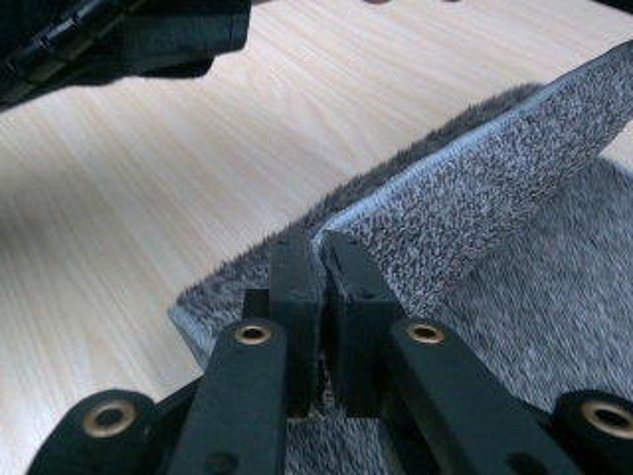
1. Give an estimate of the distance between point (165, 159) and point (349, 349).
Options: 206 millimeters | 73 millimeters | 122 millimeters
206 millimeters
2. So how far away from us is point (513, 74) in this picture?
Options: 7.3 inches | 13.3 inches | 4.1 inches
13.3 inches
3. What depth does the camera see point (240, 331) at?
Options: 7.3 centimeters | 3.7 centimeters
7.3 centimeters
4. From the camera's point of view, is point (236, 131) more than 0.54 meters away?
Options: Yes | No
No
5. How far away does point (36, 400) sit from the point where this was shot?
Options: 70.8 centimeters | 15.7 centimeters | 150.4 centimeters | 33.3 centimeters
15.7 centimeters
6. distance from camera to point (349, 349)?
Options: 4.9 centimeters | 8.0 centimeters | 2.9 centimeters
8.0 centimeters
